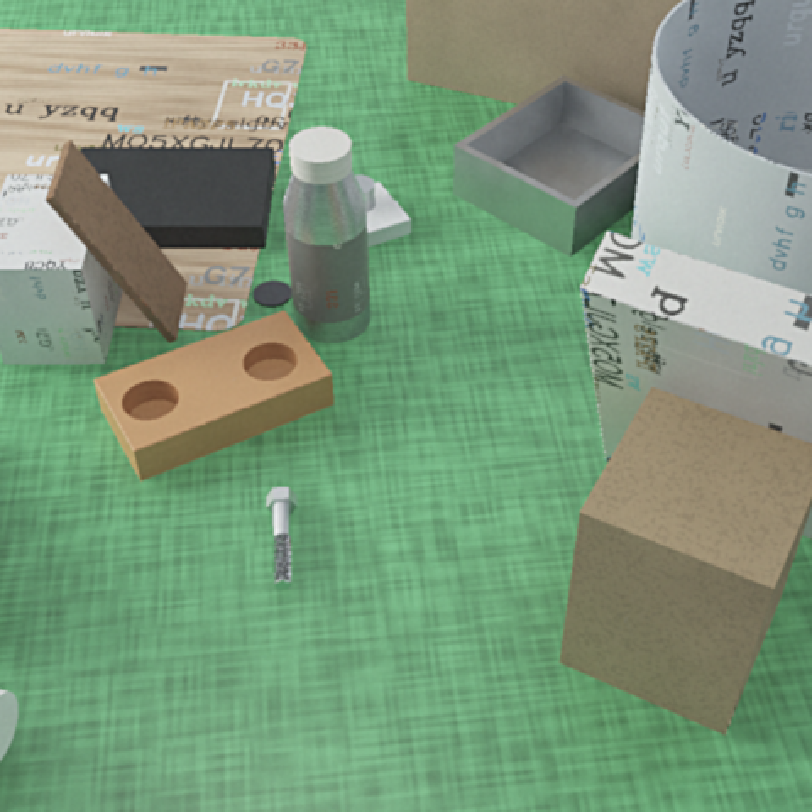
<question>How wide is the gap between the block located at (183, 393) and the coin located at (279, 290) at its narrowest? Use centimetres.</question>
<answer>2.8 cm</answer>
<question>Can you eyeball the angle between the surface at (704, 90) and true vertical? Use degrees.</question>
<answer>2°</answer>
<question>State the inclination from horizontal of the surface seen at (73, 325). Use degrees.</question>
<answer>90°</answer>
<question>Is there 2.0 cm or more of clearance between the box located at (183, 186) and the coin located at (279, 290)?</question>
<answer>yep</answer>
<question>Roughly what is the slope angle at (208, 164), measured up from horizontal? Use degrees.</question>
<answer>0°</answer>
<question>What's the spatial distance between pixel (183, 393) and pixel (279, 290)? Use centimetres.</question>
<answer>11.0 cm</answer>
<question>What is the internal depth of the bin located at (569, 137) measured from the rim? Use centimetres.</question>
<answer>3.1 cm</answer>
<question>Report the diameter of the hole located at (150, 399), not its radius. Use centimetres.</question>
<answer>2.8 cm</answer>
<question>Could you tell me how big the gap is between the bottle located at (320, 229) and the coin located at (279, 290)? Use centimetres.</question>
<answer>0.8 cm</answer>
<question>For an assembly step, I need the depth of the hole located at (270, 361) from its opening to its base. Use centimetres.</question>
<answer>1.2 cm</answer>
